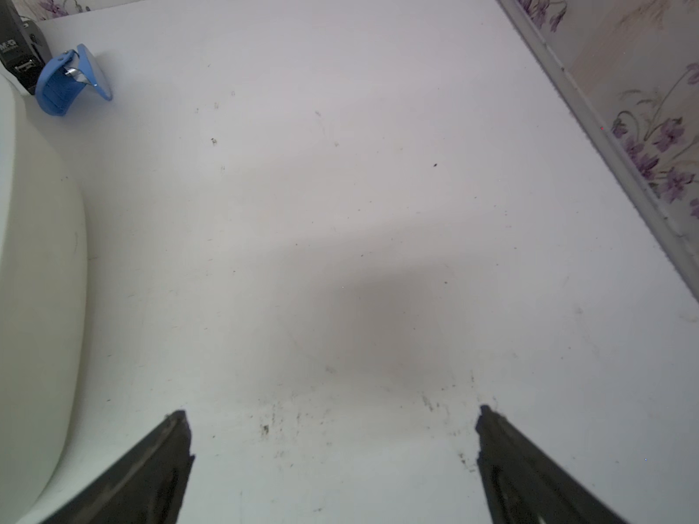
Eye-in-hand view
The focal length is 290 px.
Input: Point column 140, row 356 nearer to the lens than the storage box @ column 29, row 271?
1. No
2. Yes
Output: 1. No
